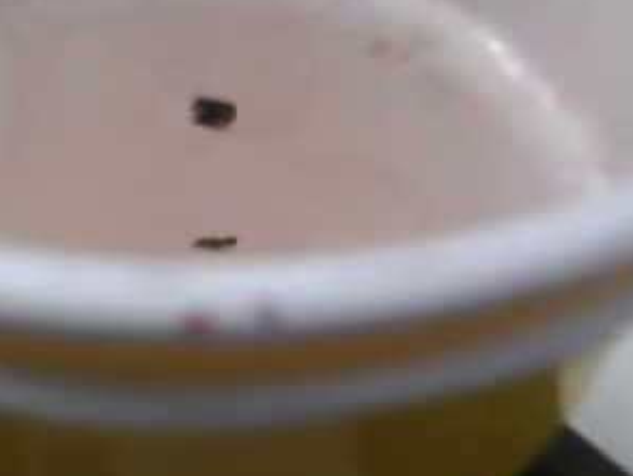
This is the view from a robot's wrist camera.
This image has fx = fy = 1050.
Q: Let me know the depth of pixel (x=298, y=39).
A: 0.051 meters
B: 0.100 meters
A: B
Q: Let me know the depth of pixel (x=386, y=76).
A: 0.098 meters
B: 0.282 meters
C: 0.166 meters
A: A
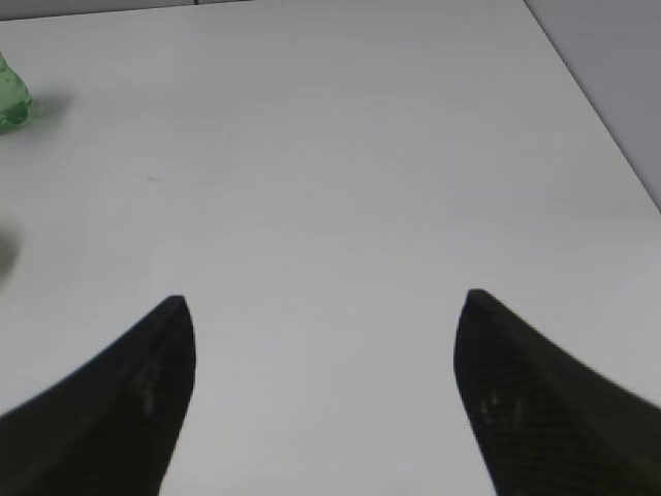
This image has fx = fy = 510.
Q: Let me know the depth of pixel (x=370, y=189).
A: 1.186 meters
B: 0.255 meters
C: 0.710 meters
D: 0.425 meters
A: D
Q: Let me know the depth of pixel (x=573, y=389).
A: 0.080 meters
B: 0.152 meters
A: A
